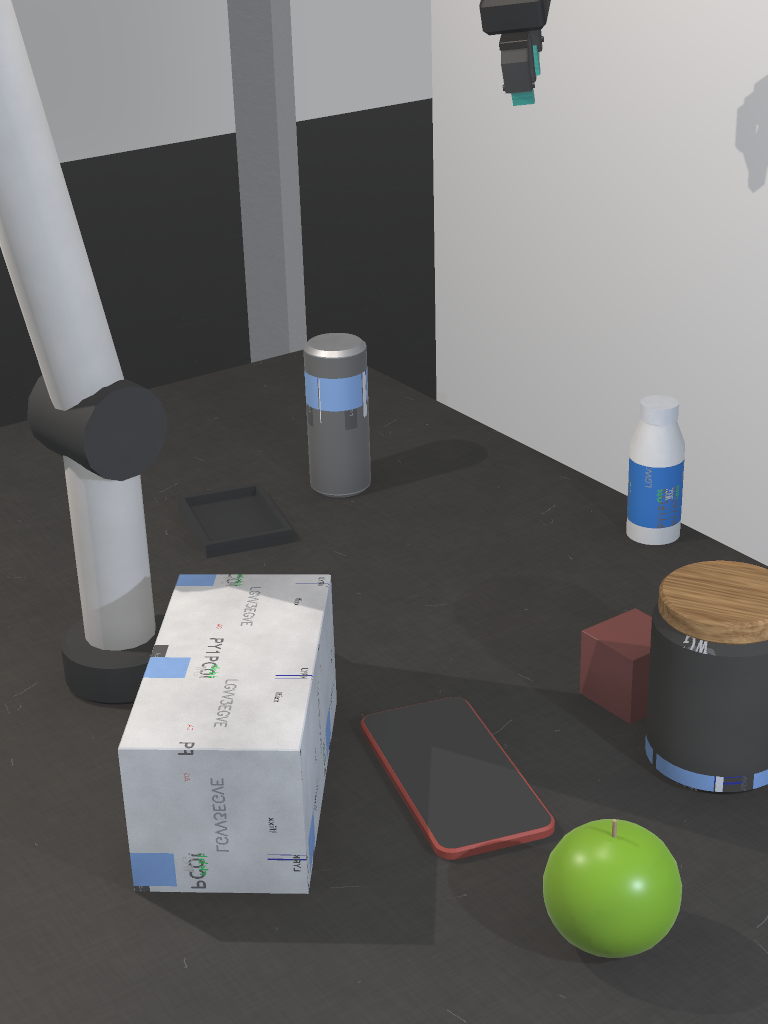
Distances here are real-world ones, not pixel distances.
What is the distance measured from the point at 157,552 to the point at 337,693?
26.7 centimetres

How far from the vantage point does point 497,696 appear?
1120 mm

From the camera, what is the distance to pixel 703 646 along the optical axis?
3.178 ft

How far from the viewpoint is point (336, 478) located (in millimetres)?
1401

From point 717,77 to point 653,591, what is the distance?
46.3cm

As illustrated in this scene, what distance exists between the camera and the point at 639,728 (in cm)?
108.1

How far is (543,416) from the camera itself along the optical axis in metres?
1.732

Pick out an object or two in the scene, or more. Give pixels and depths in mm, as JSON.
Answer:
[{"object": "box", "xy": [232, 737], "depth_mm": 906}, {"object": "bottle", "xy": [656, 473], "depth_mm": 1289}]

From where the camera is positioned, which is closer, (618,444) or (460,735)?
(460,735)

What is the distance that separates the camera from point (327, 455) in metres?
1.393

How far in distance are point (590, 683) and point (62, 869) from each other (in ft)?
1.218

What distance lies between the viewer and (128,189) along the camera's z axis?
5.364 metres

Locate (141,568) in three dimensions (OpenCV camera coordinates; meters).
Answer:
(-0.164, 0.038, 1.108)

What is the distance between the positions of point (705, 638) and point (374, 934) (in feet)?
0.849

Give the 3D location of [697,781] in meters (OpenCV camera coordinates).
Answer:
(0.193, 0.166, 1.006)

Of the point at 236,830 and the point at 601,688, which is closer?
the point at 236,830

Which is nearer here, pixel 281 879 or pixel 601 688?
pixel 281 879

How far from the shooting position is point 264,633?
1008 millimetres
